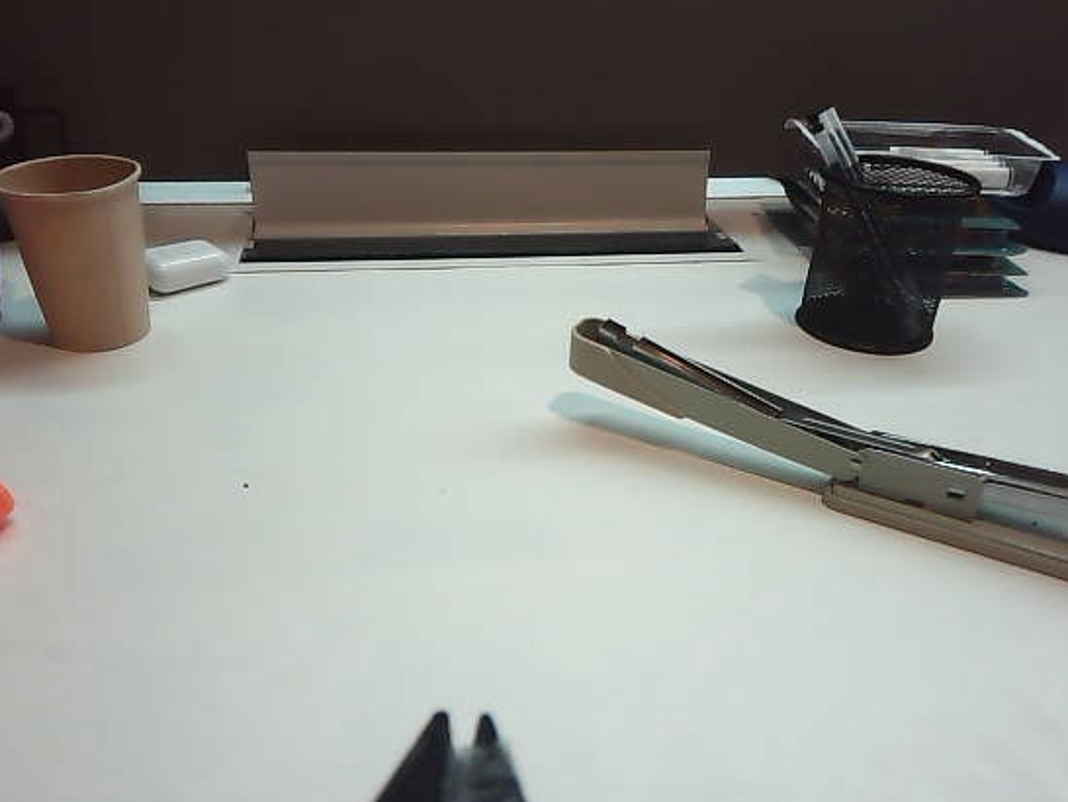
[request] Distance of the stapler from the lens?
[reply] about 0.384m
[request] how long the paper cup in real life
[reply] about 0.112m
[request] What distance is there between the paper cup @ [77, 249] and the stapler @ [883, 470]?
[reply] about 0.421m
